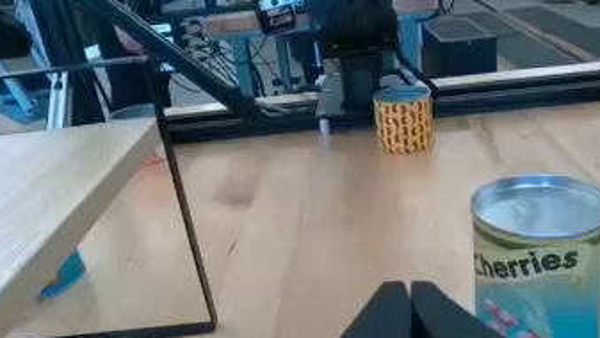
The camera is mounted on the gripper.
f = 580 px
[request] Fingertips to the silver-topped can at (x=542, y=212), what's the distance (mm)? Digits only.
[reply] 194
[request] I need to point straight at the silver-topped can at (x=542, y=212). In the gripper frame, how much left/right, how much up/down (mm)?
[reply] right: 83, down: 41
